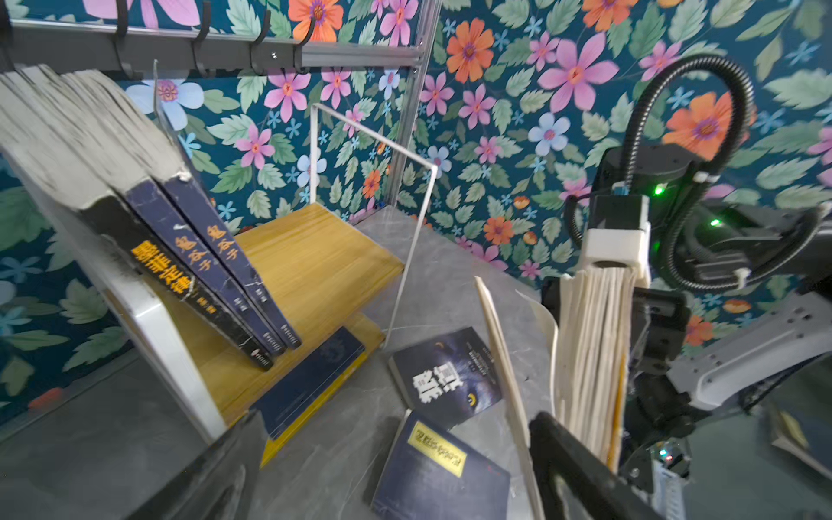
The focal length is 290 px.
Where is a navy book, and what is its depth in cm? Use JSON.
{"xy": [440, 479], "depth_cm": 41.8}
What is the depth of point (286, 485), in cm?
38.8
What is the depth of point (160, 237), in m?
0.15
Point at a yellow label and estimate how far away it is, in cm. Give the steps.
Pixel: (426, 439)
Edges: (412, 431), (463, 466)
Apparent size = √((463 - 412)² + (466 - 431)²) = 62 px
Physical size ≈ 9.2 cm
Distance = focal length · physical size / apparent size = 290 · 9.2 / 62 = 43.0 cm
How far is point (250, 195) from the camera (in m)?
0.56
